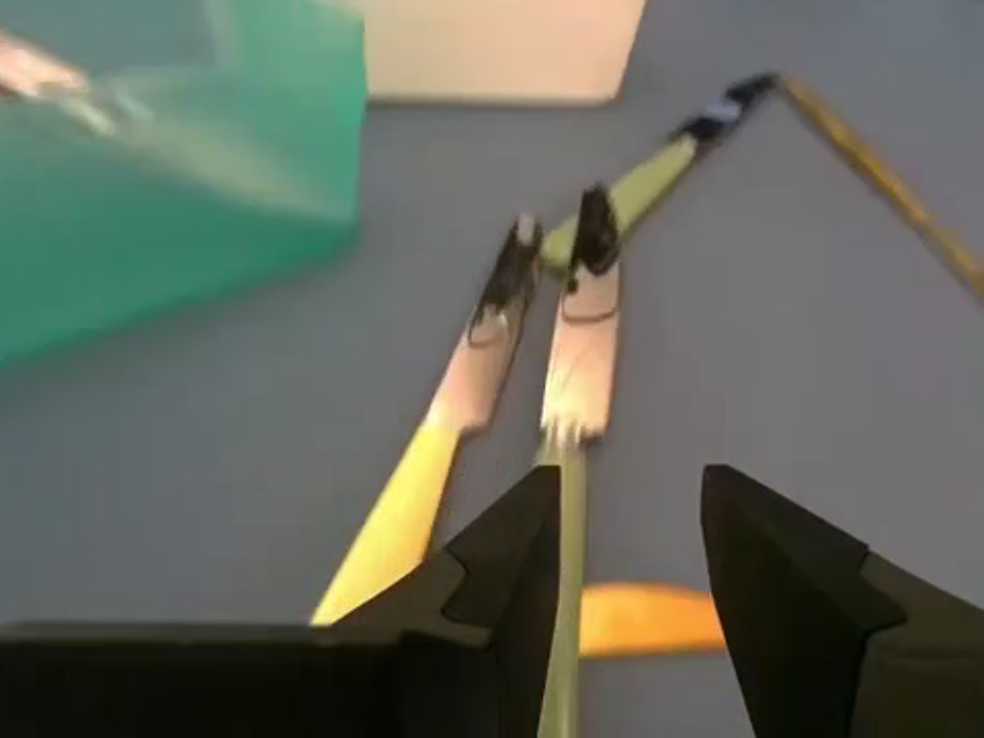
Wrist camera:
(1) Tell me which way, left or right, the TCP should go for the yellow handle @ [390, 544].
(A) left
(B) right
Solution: (A)
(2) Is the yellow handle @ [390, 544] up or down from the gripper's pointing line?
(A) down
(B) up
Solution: (A)
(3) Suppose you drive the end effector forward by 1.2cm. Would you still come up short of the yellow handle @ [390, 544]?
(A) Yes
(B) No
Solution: (A)
